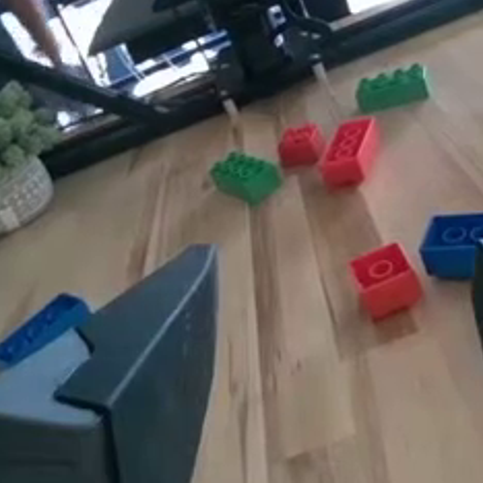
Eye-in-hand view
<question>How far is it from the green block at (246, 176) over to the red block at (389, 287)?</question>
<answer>~215 millimeters</answer>
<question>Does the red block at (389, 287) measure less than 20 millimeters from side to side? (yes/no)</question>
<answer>no</answer>
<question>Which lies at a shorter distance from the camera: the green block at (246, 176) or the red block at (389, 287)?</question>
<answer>The red block is in front.</answer>
